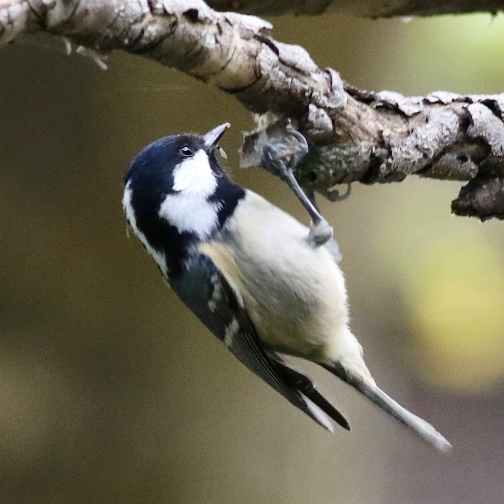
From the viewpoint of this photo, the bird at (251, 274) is 17.6 centimeters away.
